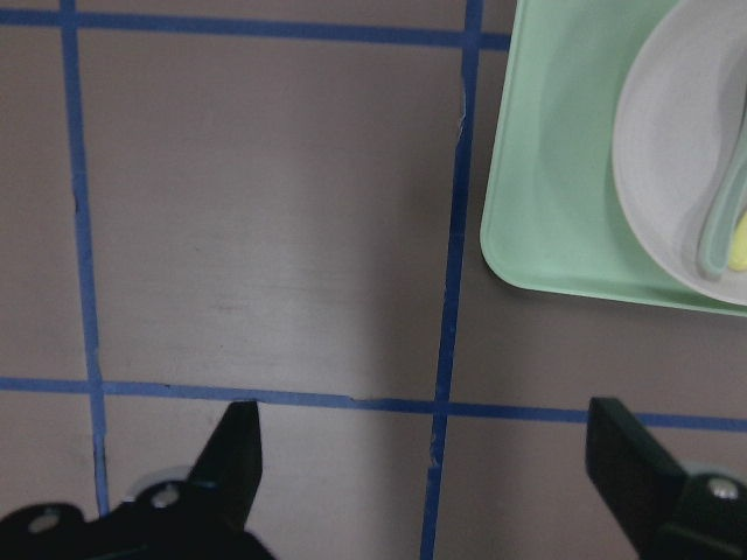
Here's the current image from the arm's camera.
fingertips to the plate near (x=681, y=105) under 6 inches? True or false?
False
